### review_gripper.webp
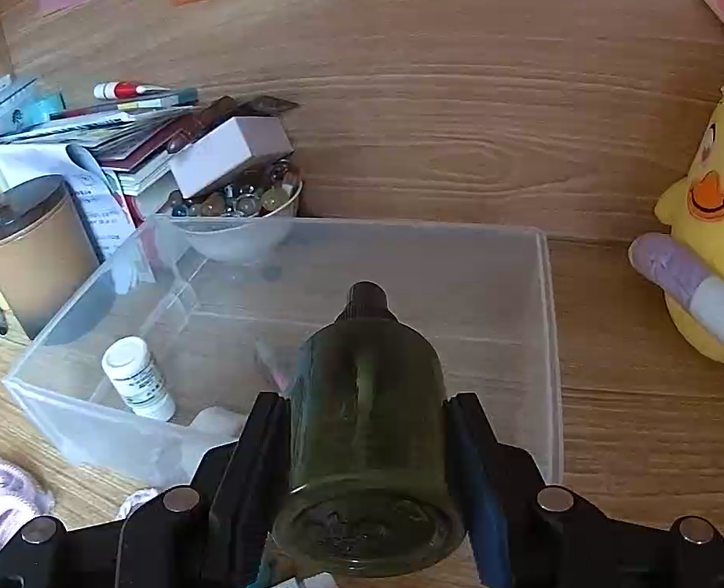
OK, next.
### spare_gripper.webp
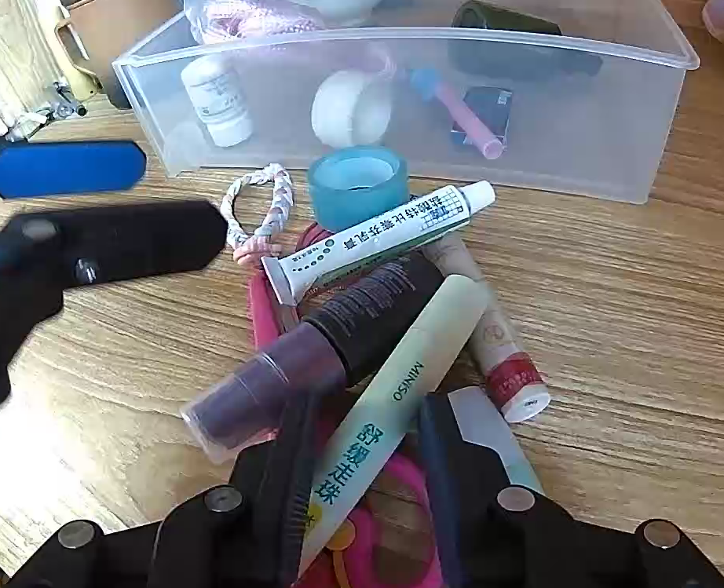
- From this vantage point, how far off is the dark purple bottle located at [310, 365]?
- 131mm
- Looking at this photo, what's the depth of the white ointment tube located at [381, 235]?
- 161mm
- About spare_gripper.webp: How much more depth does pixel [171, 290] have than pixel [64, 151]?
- 69mm
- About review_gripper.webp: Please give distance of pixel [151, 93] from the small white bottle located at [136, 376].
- 270mm
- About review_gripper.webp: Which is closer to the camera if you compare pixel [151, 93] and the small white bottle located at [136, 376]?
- The small white bottle located at [136, 376]
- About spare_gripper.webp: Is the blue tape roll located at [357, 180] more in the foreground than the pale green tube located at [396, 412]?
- No
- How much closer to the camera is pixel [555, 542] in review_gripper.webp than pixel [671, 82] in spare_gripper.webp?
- 69mm
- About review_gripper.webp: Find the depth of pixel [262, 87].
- 369mm
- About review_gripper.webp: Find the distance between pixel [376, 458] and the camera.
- 87mm
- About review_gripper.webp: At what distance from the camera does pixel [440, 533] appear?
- 92mm
